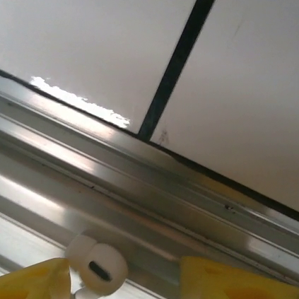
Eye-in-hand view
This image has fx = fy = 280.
What distance along the pointing axis separates the jaws from the metal rail at x=33, y=158? In m, please.
=> Approx. 0.023 meters.
In the gripper's own coordinates, how far up or down is the metal rail at x=33, y=158 from its approach axis? In m, please.
=> Up: 0.031 meters.
lateral offset of the metal rail at x=33, y=158 from the gripper fingers? In m, please.
=> Left: 0.032 meters.
